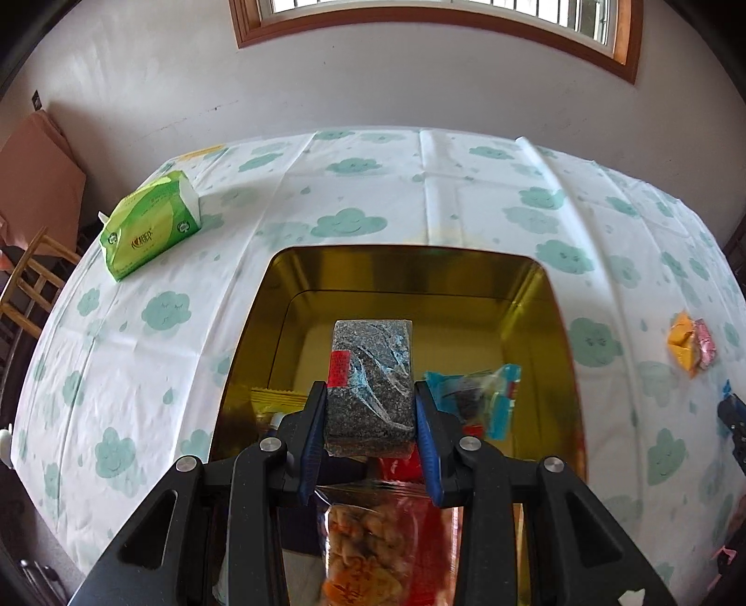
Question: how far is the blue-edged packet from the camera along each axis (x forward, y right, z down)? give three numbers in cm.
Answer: (13.9, 6.0, 4.3)

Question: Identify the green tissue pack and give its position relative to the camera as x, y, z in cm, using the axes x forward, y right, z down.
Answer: (23.8, -24.3, -10.3)

